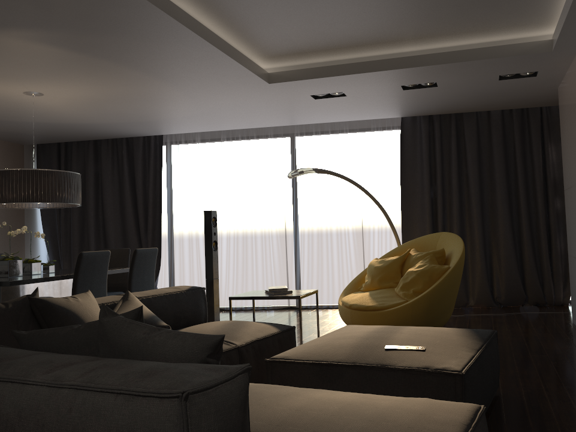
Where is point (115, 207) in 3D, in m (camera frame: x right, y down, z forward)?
(-2.48, -0.13, 8.06)

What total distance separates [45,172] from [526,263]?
5429 mm

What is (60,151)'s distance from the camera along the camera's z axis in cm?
822

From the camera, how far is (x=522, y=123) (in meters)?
6.39

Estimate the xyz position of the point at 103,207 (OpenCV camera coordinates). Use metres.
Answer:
(-2.65, -0.13, 8.03)

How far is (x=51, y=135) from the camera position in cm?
745

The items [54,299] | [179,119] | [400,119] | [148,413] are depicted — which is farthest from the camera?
[400,119]

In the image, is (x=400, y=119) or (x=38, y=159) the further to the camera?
(x=38, y=159)

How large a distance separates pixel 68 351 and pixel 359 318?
3233mm

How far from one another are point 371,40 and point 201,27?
1457 mm

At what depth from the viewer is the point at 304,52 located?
4792 millimetres

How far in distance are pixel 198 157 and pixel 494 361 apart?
5.84m

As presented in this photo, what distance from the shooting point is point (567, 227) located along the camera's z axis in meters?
5.20

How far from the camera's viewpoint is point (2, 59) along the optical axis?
4419 mm

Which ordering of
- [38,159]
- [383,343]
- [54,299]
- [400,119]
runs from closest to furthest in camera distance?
1. [383,343]
2. [54,299]
3. [400,119]
4. [38,159]

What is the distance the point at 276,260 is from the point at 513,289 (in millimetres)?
3222

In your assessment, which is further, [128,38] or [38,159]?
[38,159]

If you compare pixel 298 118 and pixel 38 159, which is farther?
pixel 38 159

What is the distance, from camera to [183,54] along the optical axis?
14.1ft

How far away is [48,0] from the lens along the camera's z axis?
11.0 feet

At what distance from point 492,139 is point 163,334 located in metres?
5.73

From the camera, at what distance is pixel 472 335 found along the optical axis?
2.96m

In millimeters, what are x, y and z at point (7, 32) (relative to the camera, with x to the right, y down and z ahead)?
(-1912, -1265, 3877)
